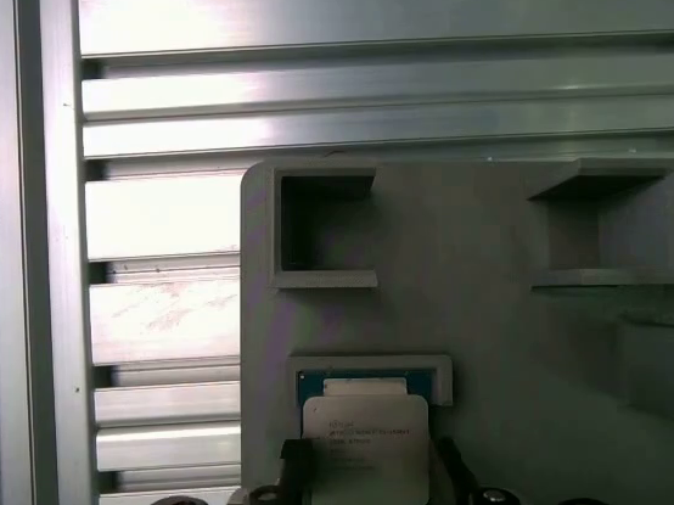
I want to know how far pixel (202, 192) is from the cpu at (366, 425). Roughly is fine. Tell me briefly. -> Straight line: 11 centimeters.
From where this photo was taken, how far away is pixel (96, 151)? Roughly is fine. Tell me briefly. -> I'd estimate 19 centimeters.
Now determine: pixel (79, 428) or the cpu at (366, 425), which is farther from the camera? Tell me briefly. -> Farther: pixel (79, 428)
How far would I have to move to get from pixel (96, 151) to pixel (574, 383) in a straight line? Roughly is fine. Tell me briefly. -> Close to 20 centimeters.
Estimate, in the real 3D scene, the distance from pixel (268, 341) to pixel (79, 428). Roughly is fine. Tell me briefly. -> Estimated: 8 centimeters.
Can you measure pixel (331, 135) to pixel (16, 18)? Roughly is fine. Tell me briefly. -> Straight line: 13 centimeters.
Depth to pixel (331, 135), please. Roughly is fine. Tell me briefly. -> About 19 centimeters from the camera.
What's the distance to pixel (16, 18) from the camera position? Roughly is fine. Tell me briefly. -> It's roughly 19 centimeters from the lens.
